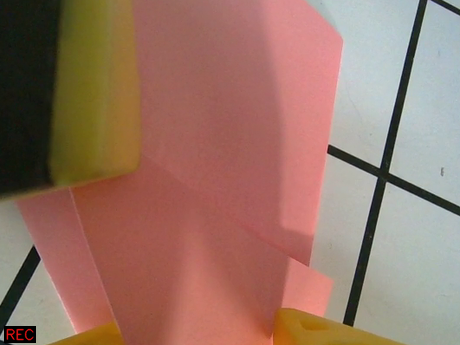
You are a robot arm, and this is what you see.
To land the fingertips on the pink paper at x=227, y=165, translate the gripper 0 cm right, 3 cm up and 4 cm forward.
